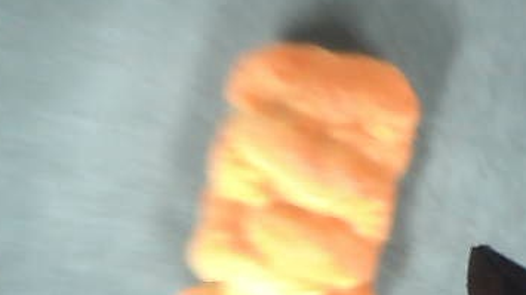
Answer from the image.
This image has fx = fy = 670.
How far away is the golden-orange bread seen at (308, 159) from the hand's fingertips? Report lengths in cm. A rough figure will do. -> 7 cm.
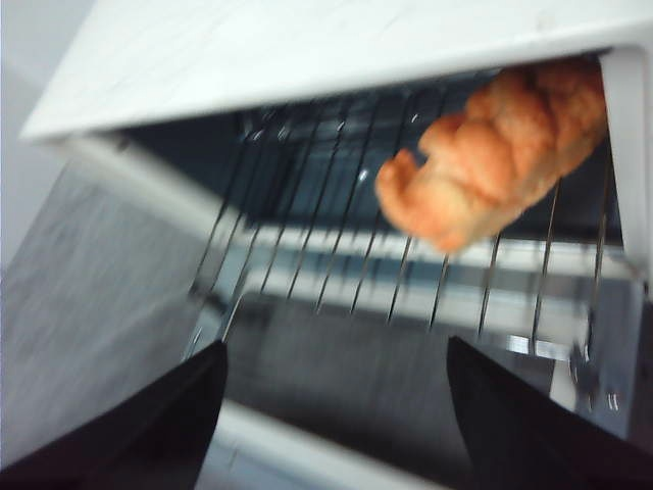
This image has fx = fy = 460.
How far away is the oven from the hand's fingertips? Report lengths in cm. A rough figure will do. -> 29 cm.
